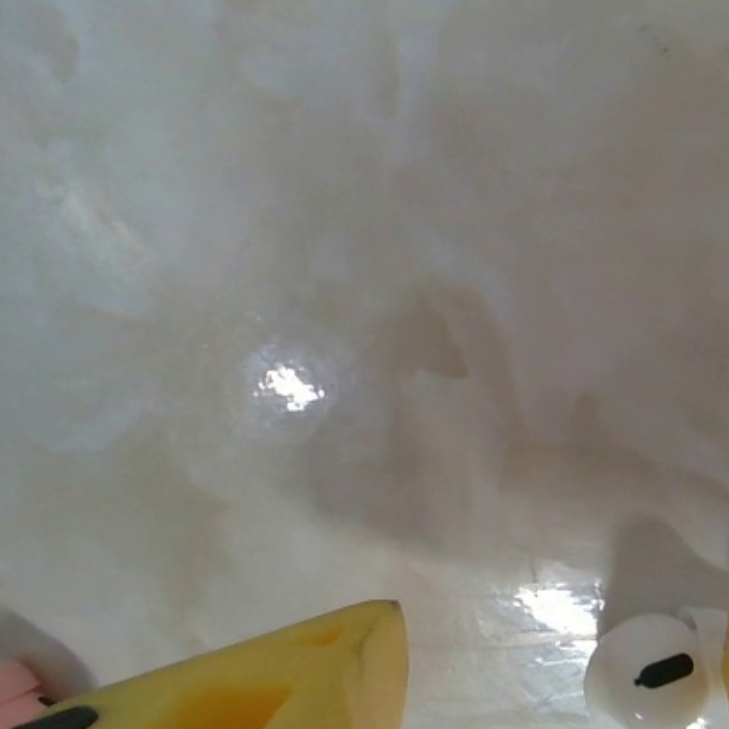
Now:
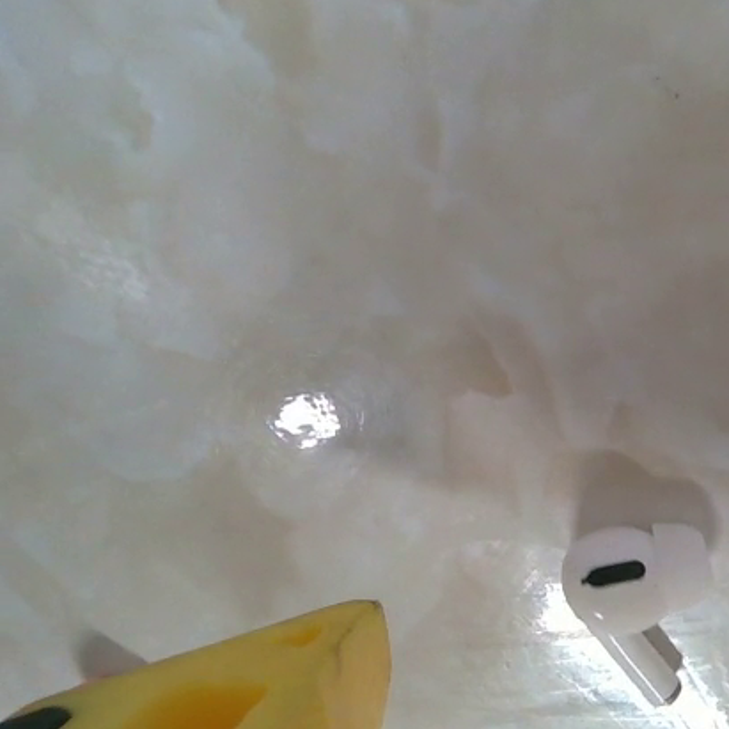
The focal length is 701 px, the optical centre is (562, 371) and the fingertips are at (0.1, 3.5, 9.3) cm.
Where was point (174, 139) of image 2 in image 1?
[102, 70]
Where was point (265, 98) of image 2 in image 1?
[205, 30]
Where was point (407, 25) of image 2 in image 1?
out of view
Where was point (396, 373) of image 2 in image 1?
[342, 346]
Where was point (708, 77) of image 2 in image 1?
[701, 29]
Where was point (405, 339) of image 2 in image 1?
[353, 309]
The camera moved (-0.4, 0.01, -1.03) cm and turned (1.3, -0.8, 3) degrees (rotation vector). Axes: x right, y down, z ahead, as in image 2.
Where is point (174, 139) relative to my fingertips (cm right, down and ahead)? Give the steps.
In image 1: (102, 70)
Lens distortion: small
Corrected for the turn = (102, 70) rotated by (-1.3, 0.8, -3) degrees = (106, 115)
Disparity in x = 106 - 174 = -68 px
Pixels from centre = 106 - 562 = -456 px
Depth = (focal length × move right - pixels from centre × move ahead) / disparity = (701 × (-0.4) - (-456) × (-1.03)) / (-68) = (-280.4 - 469.68) / (-68) = -750.08 / (-68) = 11.0 cm
Right of the camera = (x - centre x) × depth / focal length = (174 - 562) × 11.0 / 701 = -6.1 cm
Down from the camera = (y - centre y) × depth / focal length = (139 - 371) × 11.0 / 701 = -3.6 cm
Offset = (right, down, depth) - fingertips = (-6.1, -3.6, 11.0) - (0.1, 3.5, 9.3) = (-6.2, -7.1, 1.7) cm
Would the fingertips close on that exact spot? no
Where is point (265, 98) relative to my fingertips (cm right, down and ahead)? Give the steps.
In image 1: (205, 30)
Lens distortion: small
Corrected for the turn = (205, 30) rotated by (-1.3, 0.8, -3) degrees = (204, 70)
Disparity in x = 204 - 265 = -61 px
Pixels from centre = 204 - 562 = -358 px
Depth = (focal length × move right - pixels from centre × move ahead) / disparity = (701 × (-0.4) - (-358) × (-1.03)) / (-61) = (-280.4 - 368.74) / (-61) = -649.14 / (-61) = 10.6 cm
Right of the camera = (x - centre x) × depth / focal length = (265 - 562) × 10.6 / 701 = -4.5 cm
Down from the camera = (y - centre y) × depth / focal length = (98 - 371) × 10.6 / 701 = -4.1 cm
Offset = (right, down, depth) - fingertips = (-4.5, -4.1, 10.6) - (0.1, 3.5, 9.3) = (-4.6, -7.6, 1.3) cm
Would the fingertips close on that exact spot? no
